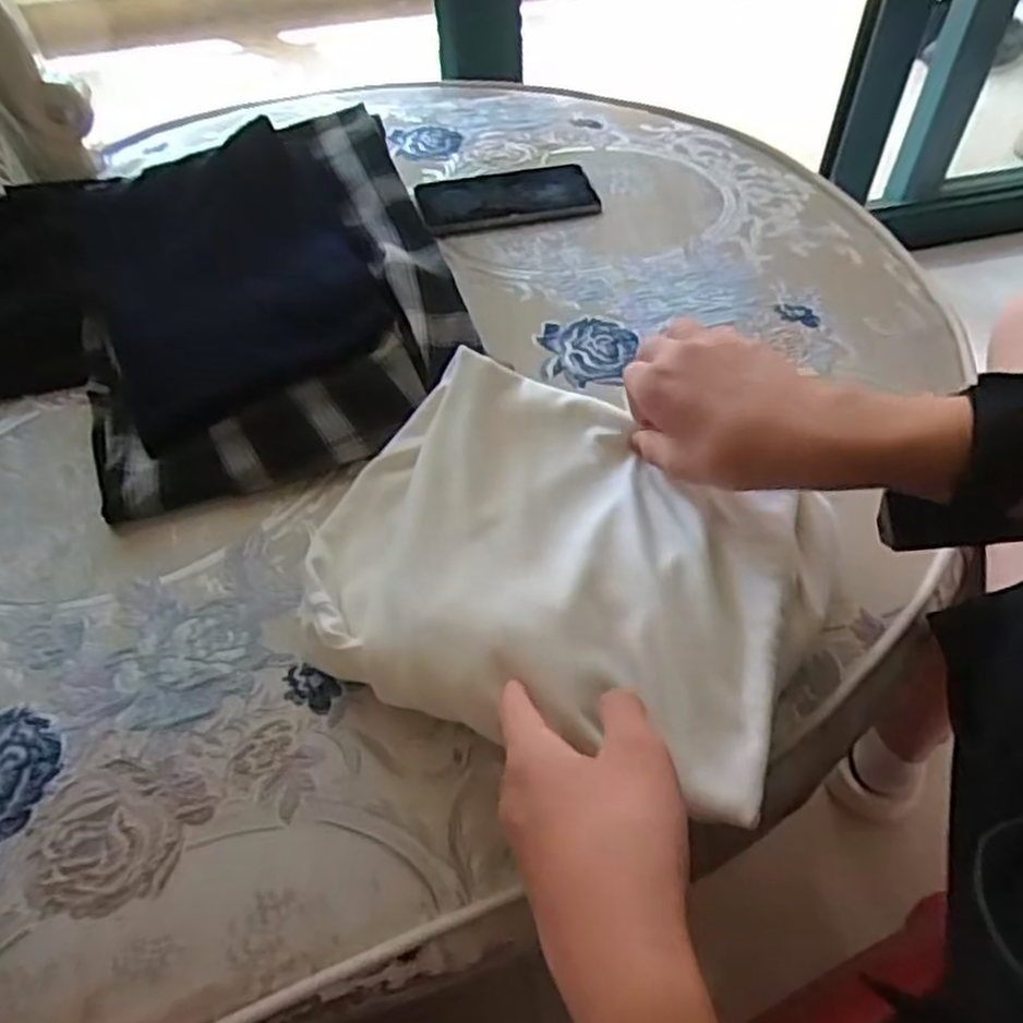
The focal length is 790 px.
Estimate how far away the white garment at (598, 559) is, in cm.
43.2
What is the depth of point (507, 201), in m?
0.687
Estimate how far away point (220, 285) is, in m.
0.545
